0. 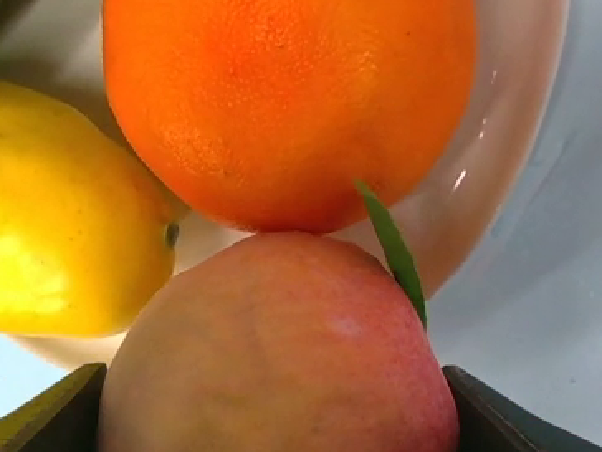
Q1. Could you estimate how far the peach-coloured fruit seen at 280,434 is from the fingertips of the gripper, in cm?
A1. 4.7 centimetres

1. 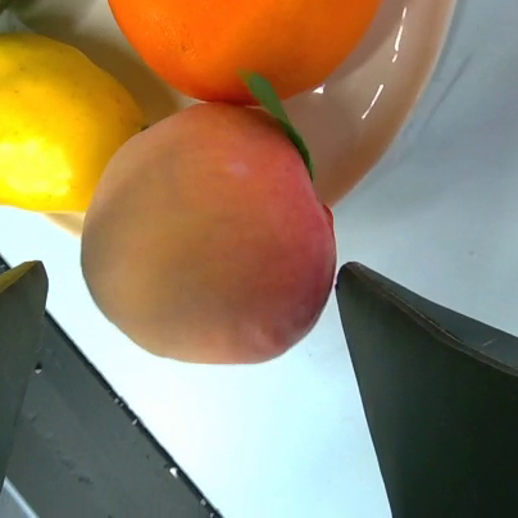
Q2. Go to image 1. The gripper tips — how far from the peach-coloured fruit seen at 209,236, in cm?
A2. 3.7 centimetres

